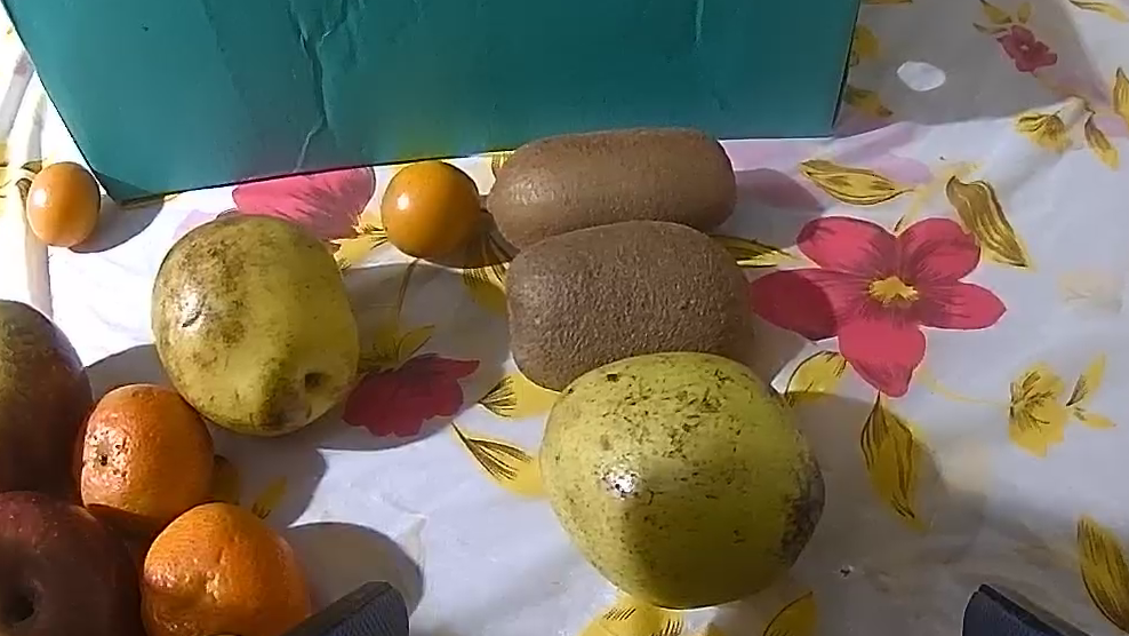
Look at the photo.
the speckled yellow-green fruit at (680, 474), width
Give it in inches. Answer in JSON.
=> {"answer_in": 2.2}
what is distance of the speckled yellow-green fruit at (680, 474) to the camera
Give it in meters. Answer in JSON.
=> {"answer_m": 0.172}
